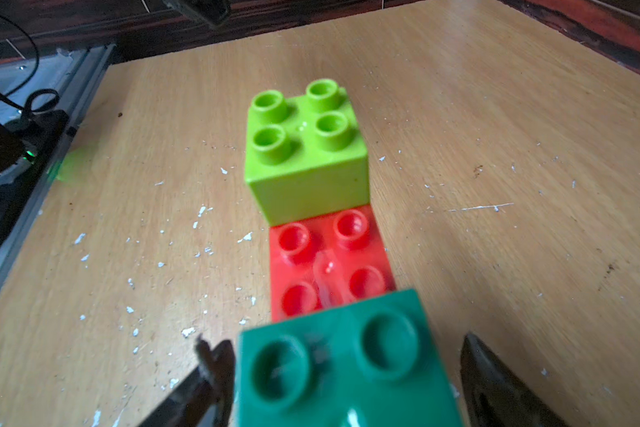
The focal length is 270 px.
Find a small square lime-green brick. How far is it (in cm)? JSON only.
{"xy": [305, 163], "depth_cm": 6.8}
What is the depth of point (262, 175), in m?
0.07
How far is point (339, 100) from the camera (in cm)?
7.7
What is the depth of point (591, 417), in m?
0.15
